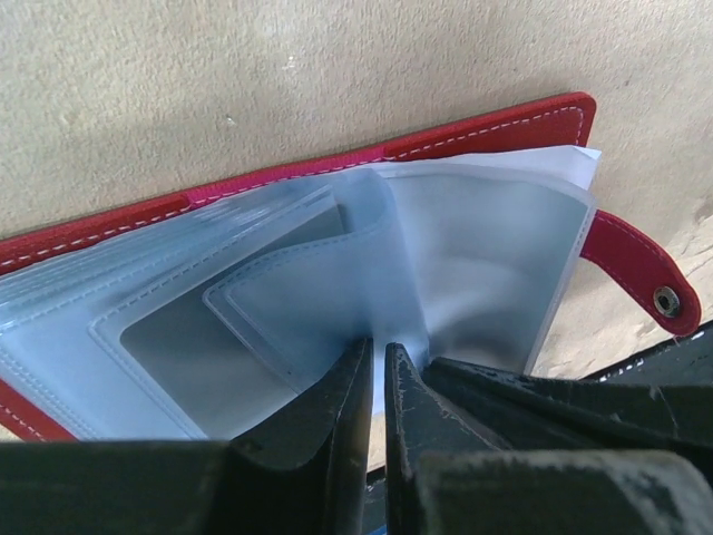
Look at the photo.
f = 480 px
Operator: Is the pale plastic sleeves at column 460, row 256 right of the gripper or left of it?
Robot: Right.
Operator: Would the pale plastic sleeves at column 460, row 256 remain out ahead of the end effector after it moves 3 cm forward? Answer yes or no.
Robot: No.
